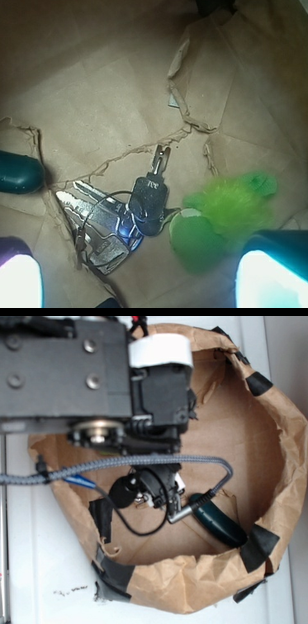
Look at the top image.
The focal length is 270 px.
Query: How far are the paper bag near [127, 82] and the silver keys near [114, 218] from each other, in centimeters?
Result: 9.0 cm
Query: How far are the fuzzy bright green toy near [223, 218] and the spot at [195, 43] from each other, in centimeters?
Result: 11.7 cm
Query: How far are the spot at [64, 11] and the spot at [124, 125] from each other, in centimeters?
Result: 7.9 cm
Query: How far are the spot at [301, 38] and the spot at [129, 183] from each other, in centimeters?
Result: 12.7 cm
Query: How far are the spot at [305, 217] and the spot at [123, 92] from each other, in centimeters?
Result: 13.9 cm
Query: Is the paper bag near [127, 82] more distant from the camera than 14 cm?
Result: yes
